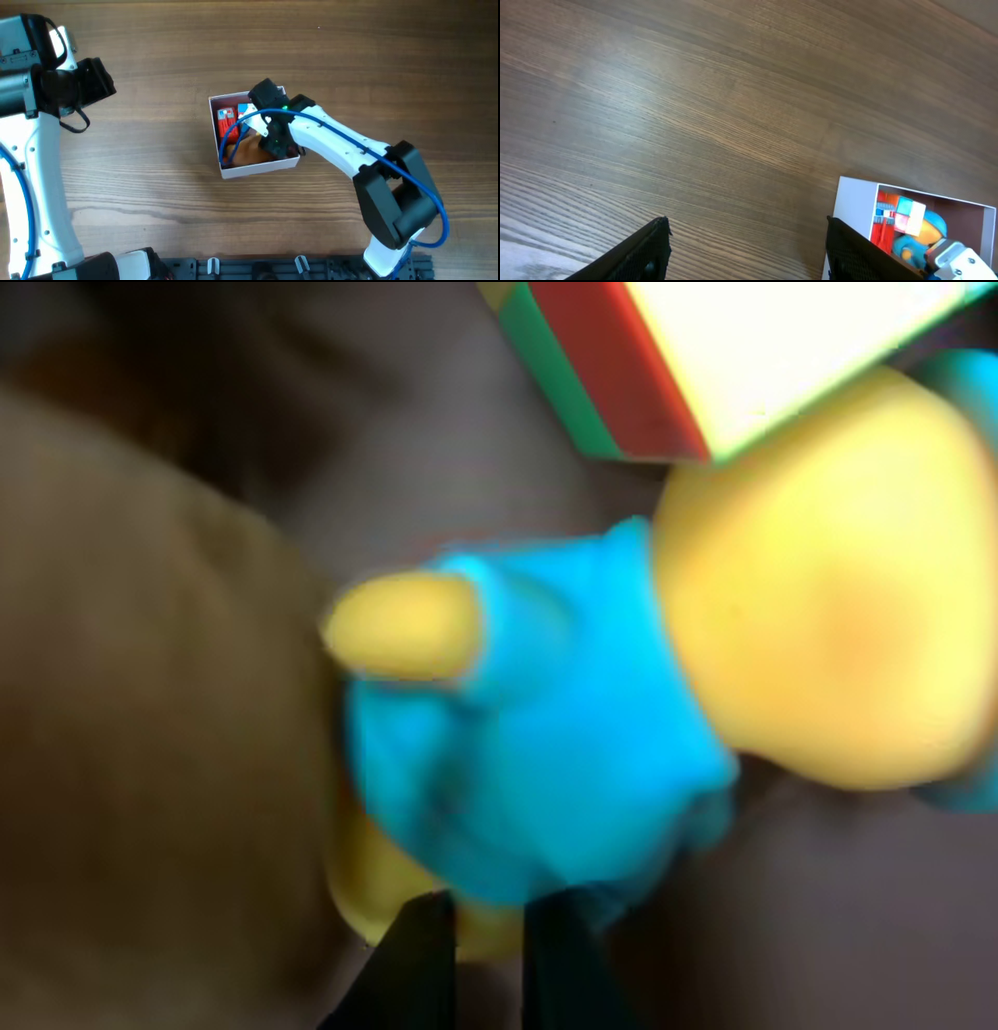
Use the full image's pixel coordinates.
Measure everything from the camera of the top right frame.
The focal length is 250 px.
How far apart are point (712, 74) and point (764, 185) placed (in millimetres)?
183

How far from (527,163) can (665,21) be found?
0.269 meters

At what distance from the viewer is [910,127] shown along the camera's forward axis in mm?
431

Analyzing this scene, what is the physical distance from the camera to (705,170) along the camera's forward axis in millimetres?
368

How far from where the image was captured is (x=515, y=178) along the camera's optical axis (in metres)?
0.326

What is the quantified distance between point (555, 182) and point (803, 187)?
0.349 m

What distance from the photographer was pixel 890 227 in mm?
344

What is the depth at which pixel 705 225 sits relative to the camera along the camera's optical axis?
0.365m

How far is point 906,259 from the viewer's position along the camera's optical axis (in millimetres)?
377

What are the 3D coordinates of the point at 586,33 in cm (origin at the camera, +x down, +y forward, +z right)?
(-14.9, 35.0, -22.7)

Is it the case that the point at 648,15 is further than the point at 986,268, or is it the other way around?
the point at 648,15

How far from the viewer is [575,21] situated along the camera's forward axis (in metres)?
0.348

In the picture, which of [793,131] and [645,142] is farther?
[793,131]

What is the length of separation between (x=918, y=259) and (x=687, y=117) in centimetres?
39.3

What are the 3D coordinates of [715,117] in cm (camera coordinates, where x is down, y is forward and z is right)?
(-3.4, 37.5, -5.1)

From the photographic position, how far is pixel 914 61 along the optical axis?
43.8 cm

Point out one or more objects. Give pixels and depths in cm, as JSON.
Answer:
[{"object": "container", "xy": [854, 206], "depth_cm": 34.5}]

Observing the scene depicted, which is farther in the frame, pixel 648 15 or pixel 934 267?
pixel 648 15
